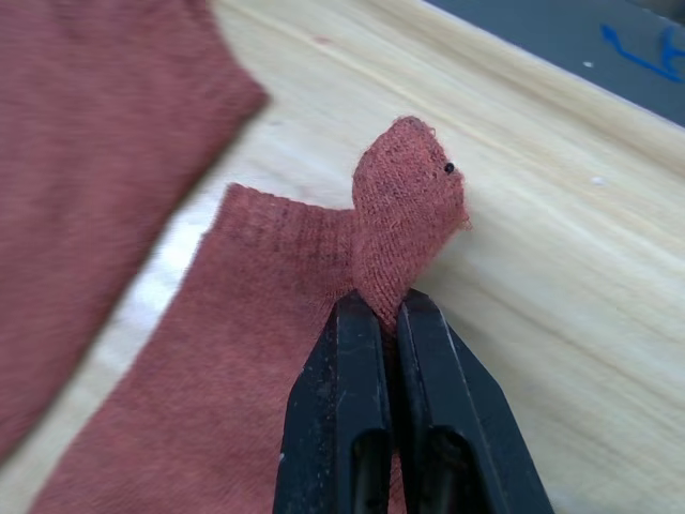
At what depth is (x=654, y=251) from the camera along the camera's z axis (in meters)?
0.120

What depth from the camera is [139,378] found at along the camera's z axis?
0.110 metres

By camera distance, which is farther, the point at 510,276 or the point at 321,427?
the point at 510,276

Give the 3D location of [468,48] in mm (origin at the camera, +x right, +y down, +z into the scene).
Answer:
(41, -69, 137)

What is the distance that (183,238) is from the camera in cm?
12.8

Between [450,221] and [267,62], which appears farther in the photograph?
[267,62]

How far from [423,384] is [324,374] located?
1.6 centimetres

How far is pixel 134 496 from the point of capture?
10.4 cm

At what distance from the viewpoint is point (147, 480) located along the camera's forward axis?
4.08 inches

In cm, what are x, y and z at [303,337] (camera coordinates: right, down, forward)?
(-1.1, 2.1, 10.6)

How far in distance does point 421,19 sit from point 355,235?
9.3 centimetres

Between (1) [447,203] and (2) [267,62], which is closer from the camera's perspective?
(1) [447,203]

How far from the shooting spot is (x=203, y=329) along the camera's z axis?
0.109 meters

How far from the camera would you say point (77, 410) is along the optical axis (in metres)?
0.122

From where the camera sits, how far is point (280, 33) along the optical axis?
0.144 m

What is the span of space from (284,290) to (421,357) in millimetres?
50

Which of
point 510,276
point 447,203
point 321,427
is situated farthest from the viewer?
point 510,276

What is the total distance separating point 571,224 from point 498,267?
25 mm

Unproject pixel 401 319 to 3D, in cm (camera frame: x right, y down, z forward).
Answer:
(1.0, 1.2, 7.7)

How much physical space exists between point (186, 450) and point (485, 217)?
0.340ft

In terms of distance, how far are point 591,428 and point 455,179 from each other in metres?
0.081

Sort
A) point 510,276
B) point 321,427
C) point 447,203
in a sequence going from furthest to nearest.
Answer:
point 510,276 → point 447,203 → point 321,427

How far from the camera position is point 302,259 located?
0.356 ft
